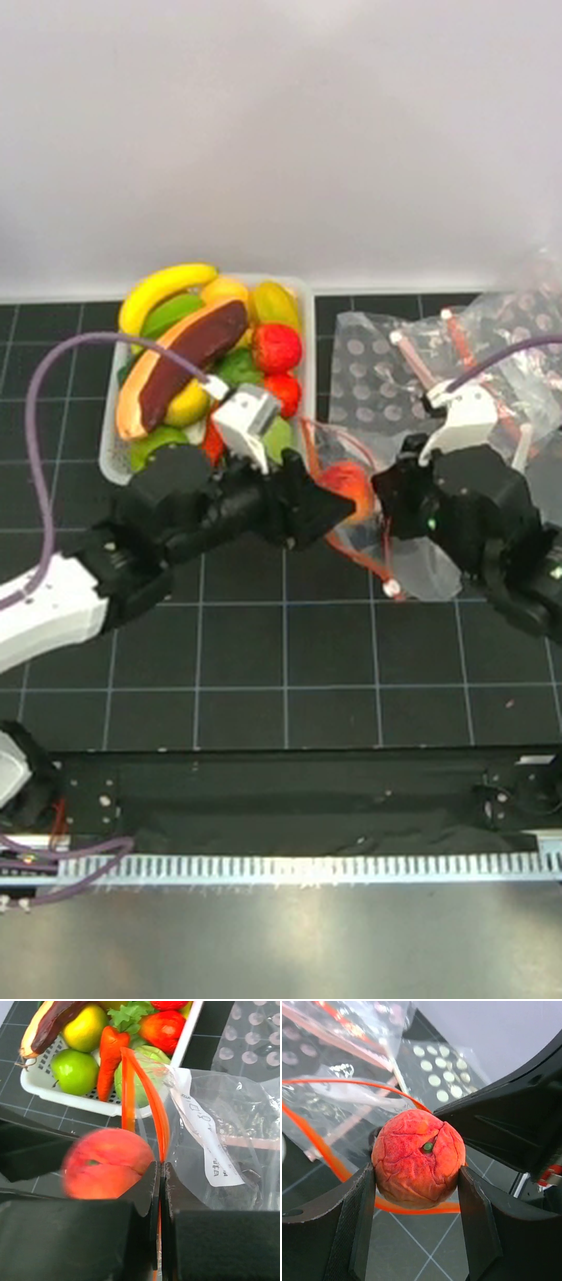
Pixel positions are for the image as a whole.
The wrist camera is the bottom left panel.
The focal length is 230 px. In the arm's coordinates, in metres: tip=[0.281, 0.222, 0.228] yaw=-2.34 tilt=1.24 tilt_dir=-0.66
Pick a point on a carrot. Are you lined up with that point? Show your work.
Carrot: at (108, 1059)
Going straight down, the gripper lands at: (204, 1198)
Gap right in the image ≈ -0.118 m
Gap up in the image ≈ 0.197 m
Image right, in the arm's axes = (cos(yaw), sin(yaw)) = (cos(-2.34), sin(-2.34)) = (-0.696, -0.718)
Image up, in the arm's axes = (-sin(yaw), cos(yaw)) = (0.718, -0.696)
Move = gap right * image right + gap up * image up = -0.118 * (-0.696, -0.718) + 0.197 * (0.718, -0.696) = (0.224, -0.052) m
Target = tip + move = (0.281, 0.222) + (0.224, -0.052) = (0.505, 0.170) m
Distance to move = sqrt(0.224^2 + (-0.052)^2) = 0.230 m
Lined up (within 0.02 m)? 0.230 >= 0.02, so no
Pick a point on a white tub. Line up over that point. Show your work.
White tub: at (70, 1100)
Going straight down, the gripper lands at: (204, 1198)
Gap right in the image ≈ -0.170 m
Gap up in the image ≈ 0.133 m
Image right, in the arm's axes = (cos(yaw), sin(yaw)) = (cos(-2.34), sin(-2.34)) = (-0.696, -0.718)
Image up, in the arm's axes = (-sin(yaw), cos(yaw)) = (0.718, -0.696)
Move = gap right * image right + gap up * image up = -0.170 * (-0.696, -0.718) + 0.133 * (0.718, -0.696) = (0.214, 0.029) m
Target = tip + move = (0.281, 0.222) + (0.214, 0.029) = (0.495, 0.251) m
Distance to move = sqrt(0.214^2 + 0.029^2) = 0.216 m
Already lined up (within 0.02 m)? 0.216 >= 0.02, so no
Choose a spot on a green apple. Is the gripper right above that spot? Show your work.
Green apple: at (75, 1071)
Going straight down, the gripper lands at: (204, 1198)
Gap right in the image ≈ -0.180 m
Gap up in the image ≈ 0.192 m
Image right, in the arm's axes = (cos(yaw), sin(yaw)) = (cos(-2.34), sin(-2.34)) = (-0.696, -0.718)
Image up, in the arm's axes = (-sin(yaw), cos(yaw)) = (0.718, -0.696)
Move = gap right * image right + gap up * image up = -0.180 * (-0.696, -0.718) + 0.192 * (0.718, -0.696) = (0.263, -0.004) m
Target = tip + move = (0.281, 0.222) + (0.263, -0.004) = (0.544, 0.218) m
Distance to move = sqrt(0.263^2 + (-0.004)^2) = 0.263 m
Lined up (within 0.02 m)? 0.263 >= 0.02, so no
